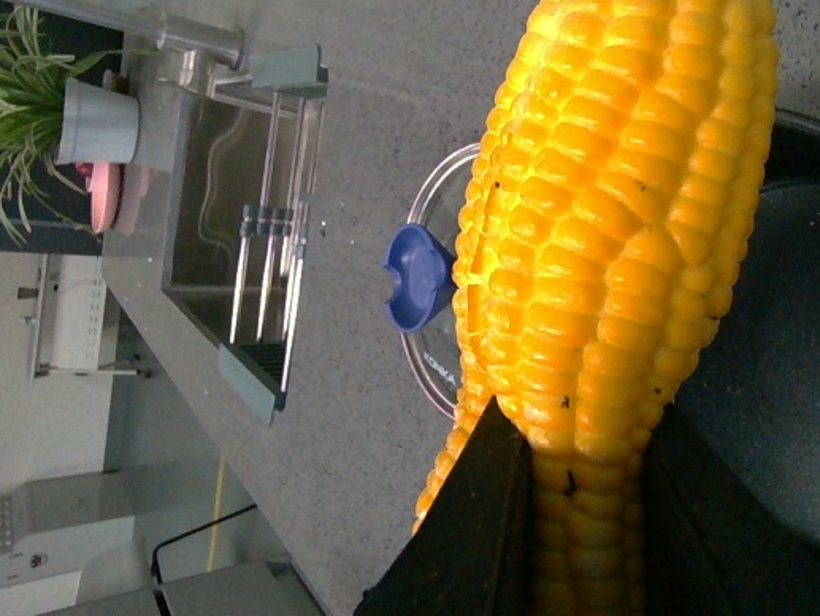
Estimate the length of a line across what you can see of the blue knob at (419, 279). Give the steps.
True span ≈ 5.6 cm
Endpoints: (419, 226), (419, 329)
Span in the image = 329 − 226 = 103 px
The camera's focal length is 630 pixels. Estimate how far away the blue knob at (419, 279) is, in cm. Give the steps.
Depth = focal length × true span ÷ span in the image = 630 × 5.6 ÷ 103 = 34.3 cm
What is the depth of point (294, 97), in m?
0.669
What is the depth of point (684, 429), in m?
0.083
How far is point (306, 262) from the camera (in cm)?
59.6
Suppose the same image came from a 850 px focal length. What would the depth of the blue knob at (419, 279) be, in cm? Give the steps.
Depth = focal length × true span ÷ span in the image = 850 × 5.6 ÷ 103 = 46.2 cm
